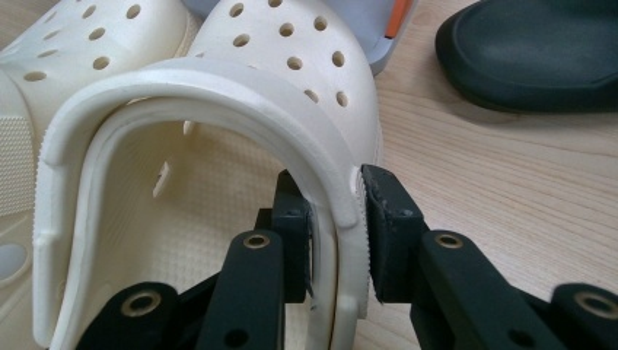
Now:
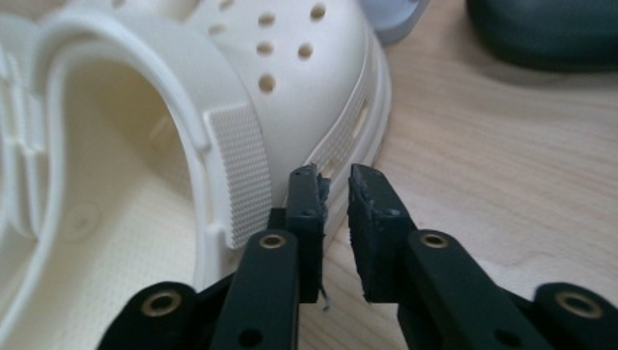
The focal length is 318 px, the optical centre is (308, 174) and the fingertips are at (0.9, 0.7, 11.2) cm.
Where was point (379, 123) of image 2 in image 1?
[377, 159]
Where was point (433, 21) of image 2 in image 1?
[404, 57]
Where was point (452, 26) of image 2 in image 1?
[422, 64]
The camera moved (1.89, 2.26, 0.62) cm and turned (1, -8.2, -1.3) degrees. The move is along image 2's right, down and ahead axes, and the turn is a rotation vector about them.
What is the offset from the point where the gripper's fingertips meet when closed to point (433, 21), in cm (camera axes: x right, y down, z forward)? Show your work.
In image 1: (404, 57)
Lens distortion: small
Corrected for the turn = (404, 57) rotated by (-1, 8.2, 1.3) degrees = (458, 60)
Shift in y = 60 - 21 = 39 px
Pixels from centre = 60 - 174 = -114 px
Depth = (focal length × move down - pixels from centre × move ahead) / shift = (318 × 2.26 - (-114) × 0.62) / 39 = (718.68 - (-70.68)) / 39 = 789.36 / 39 = 20.2 cm
Right of the camera ≈ 8.1 cm
Down from the camera ≈ -9.9 cm
From the fingertips = (right, down, depth) - fingertips = (8.1, -9.9, 20.2) - (0.9, 0.7, 11.2) = (7.2, -10.6, 9.0) cm
Would the fingertips close on that exact spot? no
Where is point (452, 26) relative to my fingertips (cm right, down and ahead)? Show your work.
In image 1: (422, 64)
Lens distortion: small
Corrected for the turn = (422, 64) rotated by (-1, 8.2, 1.3) degrees = (478, 66)
Shift in y = 66 - 26 = 40 px
Pixels from centre = 66 - 174 = -108 px
Depth = (focal length × move down - pixels from centre × move ahead) / shift = (318 × 2.26 - (-108) × 0.62) / 40 = (718.68 - (-66.96)) / 40 = 785.64 / 40 = 19.6 cm
Right of the camera = (x - centre x) × depth / focal length = (452 - 308) × 19.6 / 318 = 8.9 cm
Down from the camera = (y - centre y) × depth / focal length = (26 - 174) × 19.6 / 318 = -9.1 cm
From the fingertips = (right, down, depth) - fingertips = (8.9, -9.1, 19.6) - (0.9, 0.7, 11.2) = (8.0, -9.8, 8.4) cm
Would the fingertips close on that exact spot? no
